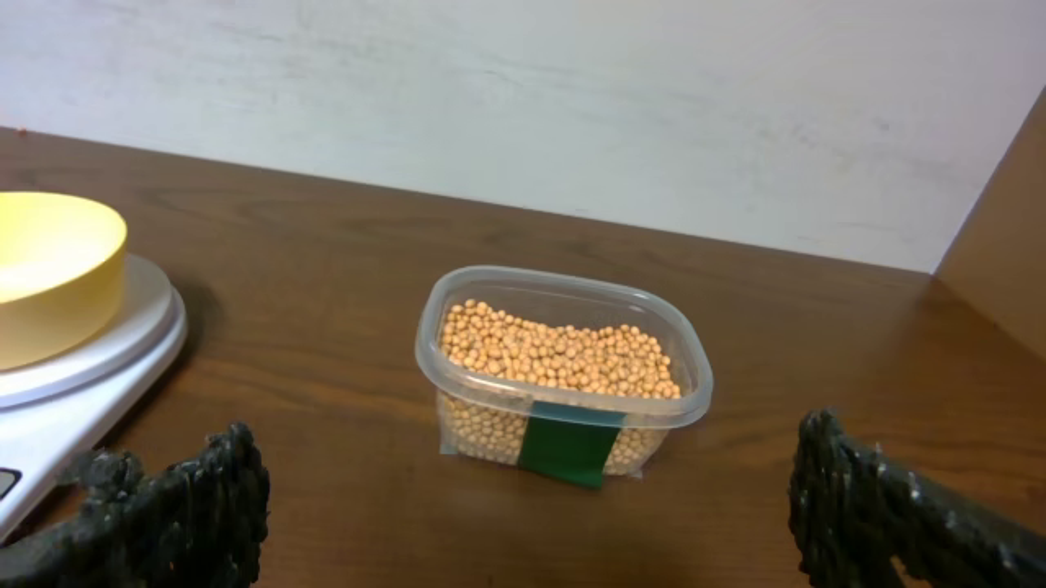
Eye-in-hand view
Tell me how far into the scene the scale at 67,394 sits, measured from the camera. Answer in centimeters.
26.4 centimeters
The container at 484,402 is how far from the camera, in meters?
0.252 meters
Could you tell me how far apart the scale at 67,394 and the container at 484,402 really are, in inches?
8.3 inches
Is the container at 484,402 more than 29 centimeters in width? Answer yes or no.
No
